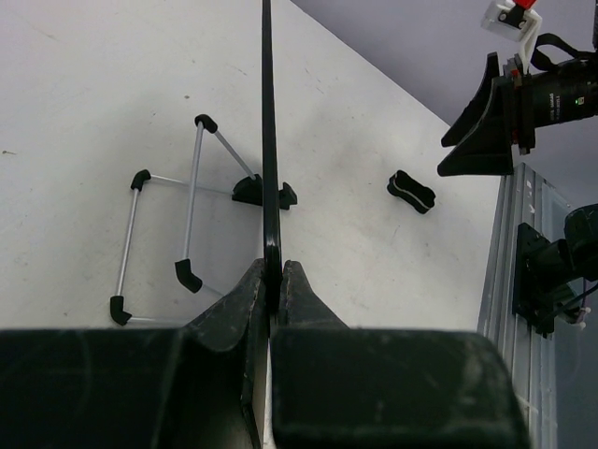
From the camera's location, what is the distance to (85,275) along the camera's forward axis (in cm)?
31.1

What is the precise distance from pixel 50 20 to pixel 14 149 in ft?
0.657

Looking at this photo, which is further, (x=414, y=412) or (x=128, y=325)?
(x=128, y=325)

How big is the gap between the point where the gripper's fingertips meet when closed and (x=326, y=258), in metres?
0.285

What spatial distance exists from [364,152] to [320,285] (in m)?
0.250

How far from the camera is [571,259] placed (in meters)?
0.517

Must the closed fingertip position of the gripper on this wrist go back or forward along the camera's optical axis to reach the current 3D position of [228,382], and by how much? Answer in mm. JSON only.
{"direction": "back", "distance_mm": 96}

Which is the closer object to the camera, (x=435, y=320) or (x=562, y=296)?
(x=435, y=320)

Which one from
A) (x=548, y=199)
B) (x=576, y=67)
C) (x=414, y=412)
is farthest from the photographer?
(x=548, y=199)

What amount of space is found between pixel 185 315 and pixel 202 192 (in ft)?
0.458

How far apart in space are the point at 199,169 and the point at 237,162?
5.1 cm

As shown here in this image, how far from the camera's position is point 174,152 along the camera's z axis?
0.414m

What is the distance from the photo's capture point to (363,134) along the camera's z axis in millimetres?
587

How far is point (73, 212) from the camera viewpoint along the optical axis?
333mm

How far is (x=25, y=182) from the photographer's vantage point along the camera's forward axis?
32.8 centimetres

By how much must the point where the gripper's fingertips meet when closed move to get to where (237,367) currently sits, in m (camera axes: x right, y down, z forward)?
(-0.004, 0.006, -0.089)

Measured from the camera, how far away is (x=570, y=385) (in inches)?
19.74

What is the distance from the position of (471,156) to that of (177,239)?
33.2 centimetres

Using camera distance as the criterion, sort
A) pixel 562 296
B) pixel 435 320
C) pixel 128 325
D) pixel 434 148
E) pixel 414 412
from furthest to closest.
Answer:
pixel 434 148
pixel 562 296
pixel 435 320
pixel 128 325
pixel 414 412

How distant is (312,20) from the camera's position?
27.85 inches

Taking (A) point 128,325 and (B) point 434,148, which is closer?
(A) point 128,325

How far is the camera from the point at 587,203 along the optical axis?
2.555 ft

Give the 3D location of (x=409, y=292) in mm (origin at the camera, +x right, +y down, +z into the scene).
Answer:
(148, 81, 459)

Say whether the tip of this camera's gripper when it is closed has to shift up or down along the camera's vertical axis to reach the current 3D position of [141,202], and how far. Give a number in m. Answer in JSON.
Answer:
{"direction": "up", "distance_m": 0.042}

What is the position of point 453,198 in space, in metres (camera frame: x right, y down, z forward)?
(0.267, -0.048, 0.604)

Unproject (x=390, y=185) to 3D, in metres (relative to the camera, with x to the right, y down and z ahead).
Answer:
(0.144, -0.062, 0.539)

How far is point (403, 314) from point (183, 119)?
1.161 ft
